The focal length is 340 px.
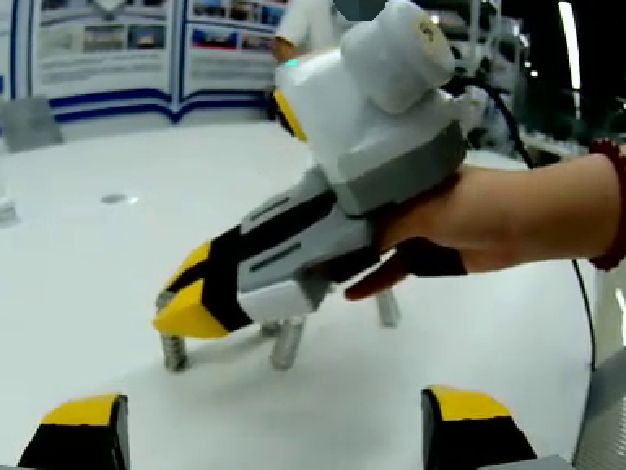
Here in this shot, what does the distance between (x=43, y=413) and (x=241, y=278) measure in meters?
0.158

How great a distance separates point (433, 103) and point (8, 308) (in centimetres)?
34.5

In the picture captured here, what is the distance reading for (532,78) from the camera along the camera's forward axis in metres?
3.483

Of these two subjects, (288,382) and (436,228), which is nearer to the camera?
(436,228)

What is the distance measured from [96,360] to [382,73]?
24.1cm

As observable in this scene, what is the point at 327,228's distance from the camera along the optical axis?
14.9 centimetres

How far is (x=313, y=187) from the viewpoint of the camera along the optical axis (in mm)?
188

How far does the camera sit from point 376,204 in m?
0.134

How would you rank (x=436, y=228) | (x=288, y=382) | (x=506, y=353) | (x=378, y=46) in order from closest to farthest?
(x=378, y=46), (x=436, y=228), (x=288, y=382), (x=506, y=353)

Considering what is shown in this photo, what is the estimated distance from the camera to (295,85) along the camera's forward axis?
0.389ft

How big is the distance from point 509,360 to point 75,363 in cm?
33.9

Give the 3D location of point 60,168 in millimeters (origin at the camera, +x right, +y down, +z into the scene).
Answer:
(-532, -145, 582)

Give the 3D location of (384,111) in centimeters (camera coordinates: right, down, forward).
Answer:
(2.8, -4.6, 12.2)

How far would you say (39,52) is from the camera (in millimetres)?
1297

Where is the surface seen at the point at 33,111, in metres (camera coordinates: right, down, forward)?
(-1.163, -0.536, 1.033)

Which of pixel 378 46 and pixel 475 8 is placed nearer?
pixel 378 46

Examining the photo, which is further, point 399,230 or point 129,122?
point 129,122

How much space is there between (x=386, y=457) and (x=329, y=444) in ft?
0.114

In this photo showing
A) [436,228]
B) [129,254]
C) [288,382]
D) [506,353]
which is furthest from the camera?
[129,254]

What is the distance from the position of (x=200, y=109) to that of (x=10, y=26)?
1.484 metres

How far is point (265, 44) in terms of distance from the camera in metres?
2.401

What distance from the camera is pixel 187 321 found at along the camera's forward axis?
0.165 metres

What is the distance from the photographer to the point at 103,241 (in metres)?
0.340
